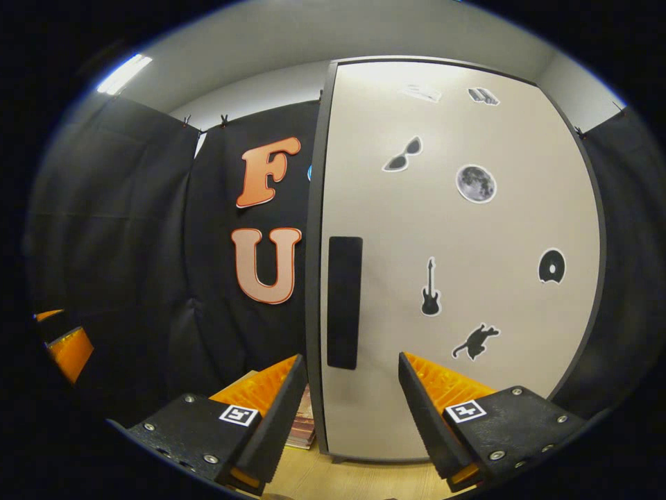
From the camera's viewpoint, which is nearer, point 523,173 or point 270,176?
point 523,173

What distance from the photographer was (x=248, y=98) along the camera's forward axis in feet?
3.508

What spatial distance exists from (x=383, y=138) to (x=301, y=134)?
2.459 feet

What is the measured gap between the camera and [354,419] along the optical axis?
0.755ft

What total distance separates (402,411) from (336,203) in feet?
1.043

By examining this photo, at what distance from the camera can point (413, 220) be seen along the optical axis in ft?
0.711

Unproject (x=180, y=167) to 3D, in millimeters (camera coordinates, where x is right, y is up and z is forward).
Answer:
(-661, 402, 718)

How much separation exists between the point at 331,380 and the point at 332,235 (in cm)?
21.1

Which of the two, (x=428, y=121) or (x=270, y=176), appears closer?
(x=428, y=121)

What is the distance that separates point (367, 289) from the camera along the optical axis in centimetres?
23.0

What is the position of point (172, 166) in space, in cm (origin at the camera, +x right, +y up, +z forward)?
(-68.7, 40.2, 69.0)

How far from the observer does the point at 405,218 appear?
21.9 cm

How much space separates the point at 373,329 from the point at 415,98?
33.8cm

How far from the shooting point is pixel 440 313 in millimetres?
204

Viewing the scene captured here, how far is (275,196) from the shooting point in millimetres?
817

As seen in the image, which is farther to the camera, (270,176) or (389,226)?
(270,176)

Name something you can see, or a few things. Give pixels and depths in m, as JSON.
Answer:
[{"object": "handle", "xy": [345, 302], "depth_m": 0.213}]

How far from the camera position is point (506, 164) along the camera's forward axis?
17.9 centimetres
